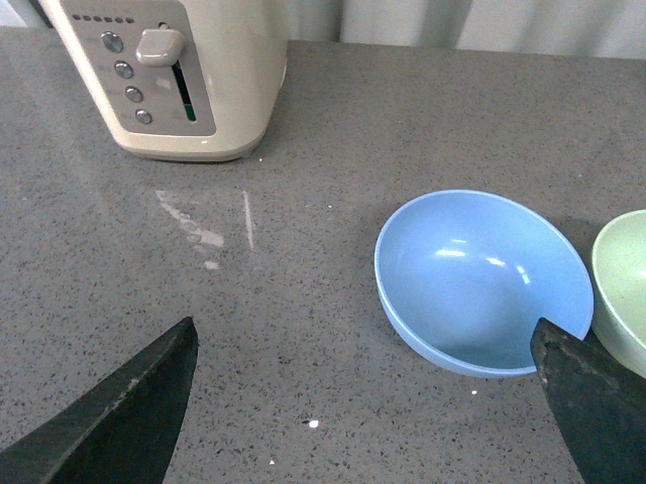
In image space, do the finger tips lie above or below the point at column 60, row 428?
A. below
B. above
B

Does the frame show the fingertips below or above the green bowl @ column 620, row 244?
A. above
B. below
B

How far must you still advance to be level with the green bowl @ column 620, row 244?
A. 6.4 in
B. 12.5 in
A

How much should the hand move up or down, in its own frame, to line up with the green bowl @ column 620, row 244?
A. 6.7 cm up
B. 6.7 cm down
B

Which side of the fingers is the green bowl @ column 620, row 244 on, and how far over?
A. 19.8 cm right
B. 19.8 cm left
A

